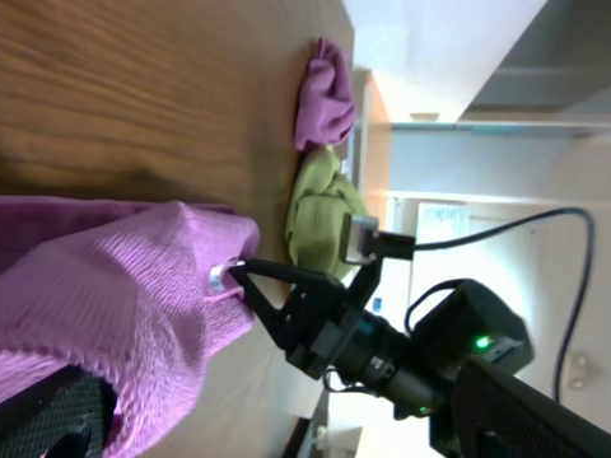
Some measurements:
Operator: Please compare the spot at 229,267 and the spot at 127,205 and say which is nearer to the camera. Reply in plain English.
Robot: The spot at 127,205 is the nearer one.
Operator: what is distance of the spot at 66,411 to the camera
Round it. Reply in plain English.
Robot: About 7 cm from the camera.
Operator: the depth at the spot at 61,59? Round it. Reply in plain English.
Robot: Looks like 17 cm.
